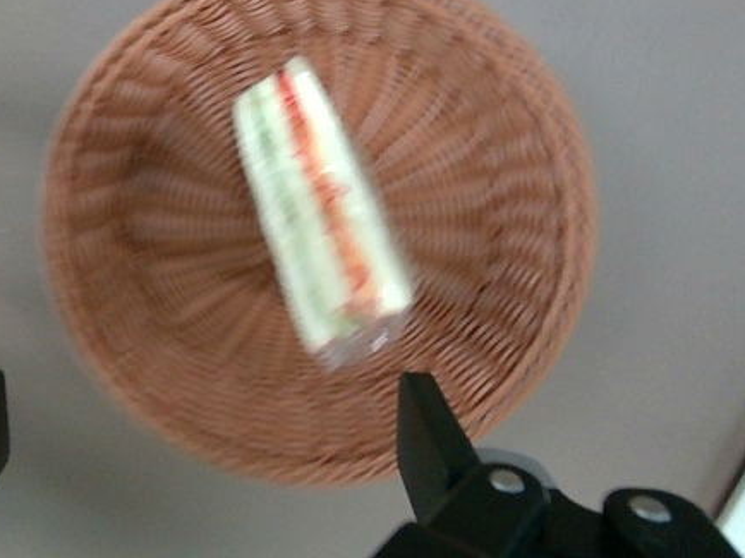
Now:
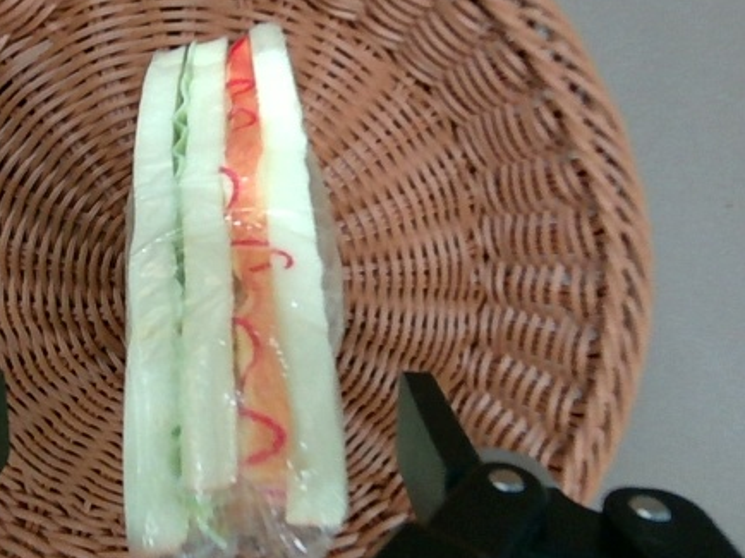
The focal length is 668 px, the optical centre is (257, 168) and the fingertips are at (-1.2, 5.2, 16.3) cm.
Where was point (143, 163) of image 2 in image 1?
[251, 165]
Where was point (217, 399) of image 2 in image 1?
[325, 271]
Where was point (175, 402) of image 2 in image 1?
[308, 278]
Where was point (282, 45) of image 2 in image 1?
[307, 67]
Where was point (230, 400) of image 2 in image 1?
[336, 268]
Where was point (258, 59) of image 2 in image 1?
[296, 81]
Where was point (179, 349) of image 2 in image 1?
[301, 254]
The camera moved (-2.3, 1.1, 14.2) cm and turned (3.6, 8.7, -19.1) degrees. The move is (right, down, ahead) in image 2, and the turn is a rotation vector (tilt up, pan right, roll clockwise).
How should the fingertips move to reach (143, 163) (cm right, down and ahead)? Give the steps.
In image 1: (251, 165)
Lens distortion: small
With the camera's turn undone = (251, 165) rotated by (-3.6, -8.7, 19.1) degrees = (145, 188)
Disparity in y = 188 - 163 = 25 px
Pixels from centre = 188 - 168 = 20 px
Depth = (focal length * move down - pixels from centre * move ahead) / disparity = (668 * 1.1 - 20 * 14.2) / 25 = (734.8 - 284) / 25 = 450.8 / 25 = 18.0 cm
Right of the camera = (x - centre x) * depth / focal length = (143 - 257) * 18.0 / 668 = -3.1 cm
Down from the camera = (y - centre y) * depth / focal length = (163 - 168) * 18.0 / 668 = -0.1 cm
From the fingertips = (right, down, depth) - fingertips = (-3.1, -0.1, 18.0) - (-1.2, 5.2, 16.3) = (-1.9, -5.3, 1.7) cm
Between the fingers? no
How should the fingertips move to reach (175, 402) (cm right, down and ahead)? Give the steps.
In image 1: (308, 278)
Lens distortion: small
With the camera's turn undone = (308, 278) rotated by (-3.6, -8.7, 19.1) degrees = (162, 315)
Disparity in y = 315 - 402 = -87 px
Pixels from centre = 315 - 168 = 147 px
Depth = (focal length * move down - pixels from centre * move ahead) / disparity = (668 * 1.1 - 147 * 14.2) / (-87) = (734.8 - 2087.4) / (-87) = -1352.6 / (-87) = 15.5 cm
Right of the camera = (x - centre x) * depth / focal length = (175 - 257) * 15.5 / 668 = -1.9 cm
Down from the camera = (y - centre y) * depth / focal length = (402 - 168) * 15.5 / 668 = 5.4 cm
From the fingertips = (right, down, depth) - fingertips = (-1.9, 5.4, 15.5) - (-1.2, 5.2, 16.3) = (-0.7, 0.2, -0.8) cm
Between the fingers? yes
